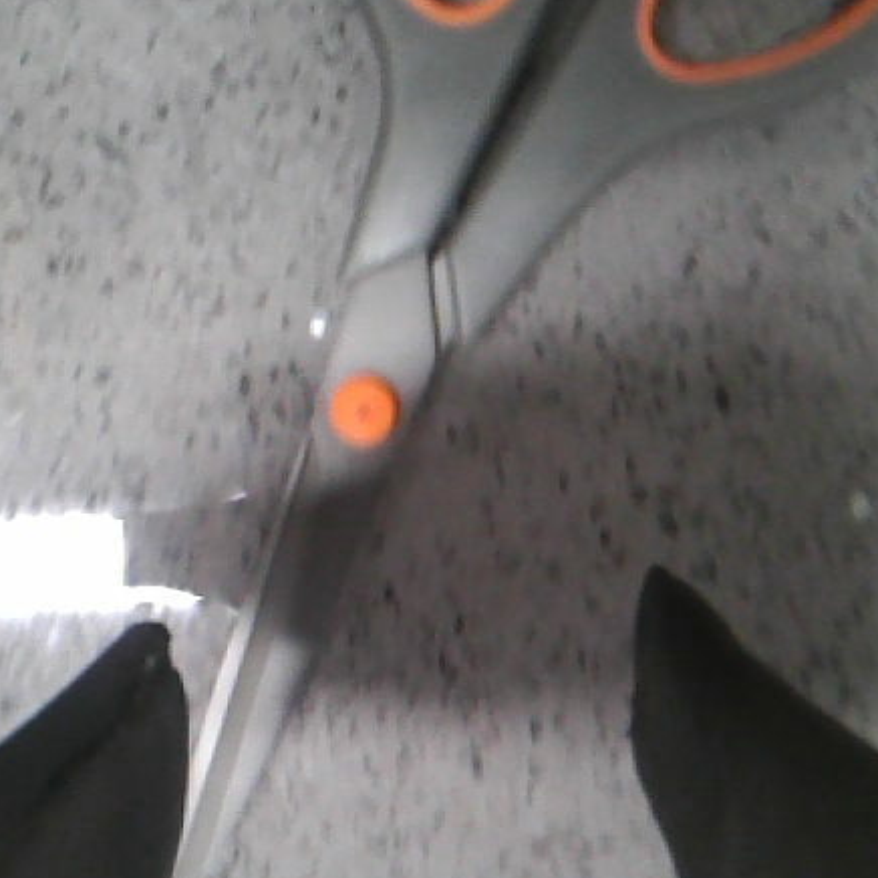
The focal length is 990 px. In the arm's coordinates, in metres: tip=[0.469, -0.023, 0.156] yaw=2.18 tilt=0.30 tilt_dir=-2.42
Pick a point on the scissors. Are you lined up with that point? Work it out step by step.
Scissors: pixel (530, 89)
Where the gripper would land: (429, 602)
Error right in the image: about 0.016 m
Error up in the image: about 0.078 m
Image right, in the arm's axes = (cos(yaw), sin(yaw)) = (cos(2.18), sin(2.18)) = (-0.572, 0.820)
Image up, in the arm's axes = (-sin(yaw), cos(yaw)) = (-0.820, -0.572)
Move = error right * image right + error up * image up = 0.016 * (-0.572, 0.820) + 0.078 * (-0.820, -0.572) = (-0.073, -0.031) m
New position = tip + move = (0.469, -0.023) + (-0.073, -0.031) = (0.396, -0.054) m
Length of the move = sqrt((-0.073)^2 + (-0.031)^2) = 0.079 m
Lined up (within 0.02 m)? 0.079 >= 0.02, so no
